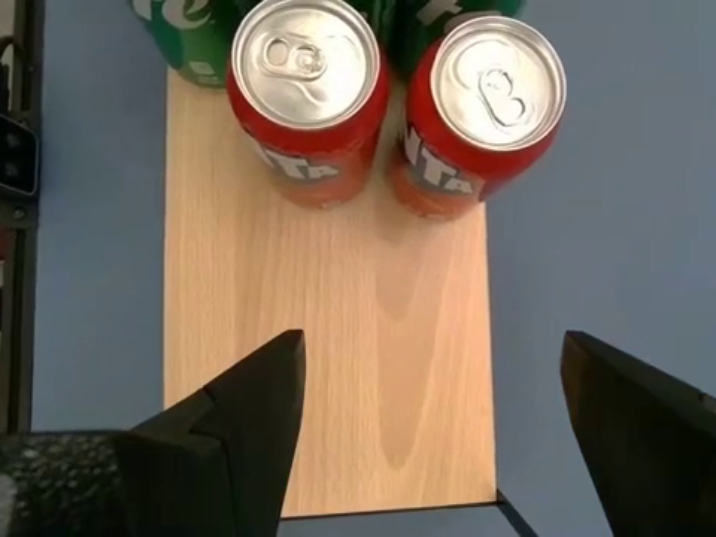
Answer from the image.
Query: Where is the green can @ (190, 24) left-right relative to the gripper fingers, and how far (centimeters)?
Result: left: 10.4 centimeters
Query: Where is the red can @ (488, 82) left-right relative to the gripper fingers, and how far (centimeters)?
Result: right: 2.4 centimeters
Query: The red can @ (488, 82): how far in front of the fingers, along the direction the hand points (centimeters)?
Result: 9.8 centimeters
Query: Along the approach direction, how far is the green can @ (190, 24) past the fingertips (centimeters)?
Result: 14.5 centimeters
